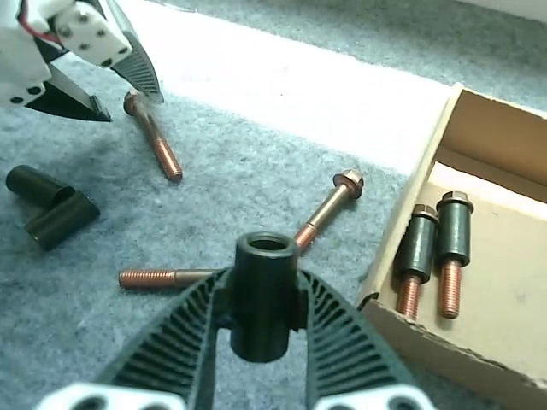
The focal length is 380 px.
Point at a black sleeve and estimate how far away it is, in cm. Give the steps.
Location: (264, 302)
Opposite edges: (255, 362), (269, 232)
Apparent size = √((269 - 255)² + (362 - 232)²) = 131 px
Actual size ≈ 4.0 cm
Distance = focal length · actual size / apparent size = 380 · 4.0 / 131 = 11.6 cm
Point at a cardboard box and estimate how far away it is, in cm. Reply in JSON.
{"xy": [500, 129], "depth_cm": 24.3}
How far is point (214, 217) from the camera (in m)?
0.23
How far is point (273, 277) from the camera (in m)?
0.11
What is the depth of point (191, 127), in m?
0.27
